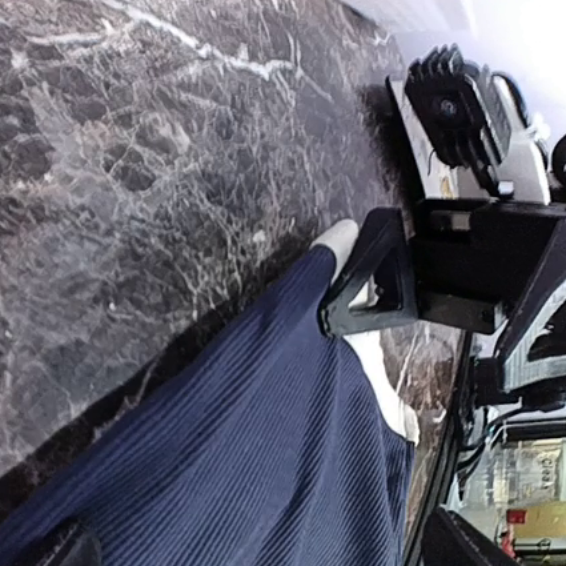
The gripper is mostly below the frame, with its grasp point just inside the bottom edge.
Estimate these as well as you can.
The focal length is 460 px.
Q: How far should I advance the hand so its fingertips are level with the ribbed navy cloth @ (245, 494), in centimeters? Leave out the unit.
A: 4.1
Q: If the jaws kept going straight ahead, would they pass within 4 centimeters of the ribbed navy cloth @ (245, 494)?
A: yep
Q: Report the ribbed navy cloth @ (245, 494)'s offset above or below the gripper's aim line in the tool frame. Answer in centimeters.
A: 2.8 down
